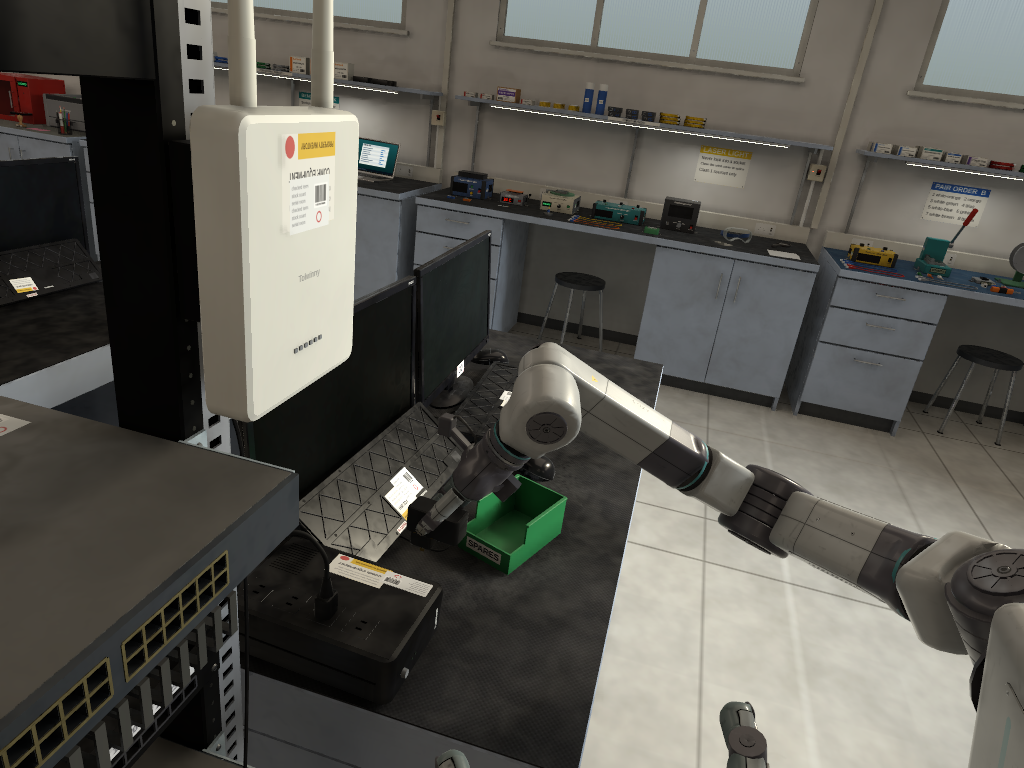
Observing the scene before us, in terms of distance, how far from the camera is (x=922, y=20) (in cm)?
368.0

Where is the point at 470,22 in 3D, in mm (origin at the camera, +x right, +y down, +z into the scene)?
(-256, -2228, 4279)

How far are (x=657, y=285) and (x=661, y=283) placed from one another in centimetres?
2.4

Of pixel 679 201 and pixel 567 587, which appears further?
pixel 679 201

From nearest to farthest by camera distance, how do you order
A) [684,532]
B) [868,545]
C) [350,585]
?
1. [868,545]
2. [350,585]
3. [684,532]

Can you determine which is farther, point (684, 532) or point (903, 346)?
point (903, 346)

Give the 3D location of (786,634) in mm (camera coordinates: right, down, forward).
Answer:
(888, 811, 2247)

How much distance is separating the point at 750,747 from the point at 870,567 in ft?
1.612

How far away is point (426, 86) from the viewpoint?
4.485m

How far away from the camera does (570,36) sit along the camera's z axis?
420.0cm

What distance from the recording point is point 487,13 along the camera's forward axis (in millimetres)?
4235

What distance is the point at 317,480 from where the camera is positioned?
1110 mm

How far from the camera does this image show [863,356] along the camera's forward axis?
3707mm

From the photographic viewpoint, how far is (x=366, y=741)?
0.865m

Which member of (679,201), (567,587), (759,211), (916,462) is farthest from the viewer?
(759,211)

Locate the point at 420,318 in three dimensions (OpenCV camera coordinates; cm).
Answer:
(-18.4, -13.1, 139.3)

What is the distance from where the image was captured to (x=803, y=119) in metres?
3.987

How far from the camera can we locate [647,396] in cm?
185.4

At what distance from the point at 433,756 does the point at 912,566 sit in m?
0.583

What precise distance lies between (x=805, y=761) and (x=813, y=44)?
3.630m

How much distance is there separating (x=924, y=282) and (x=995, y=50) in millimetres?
1362

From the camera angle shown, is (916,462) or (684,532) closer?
(684,532)

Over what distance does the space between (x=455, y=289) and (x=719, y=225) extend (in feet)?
10.172
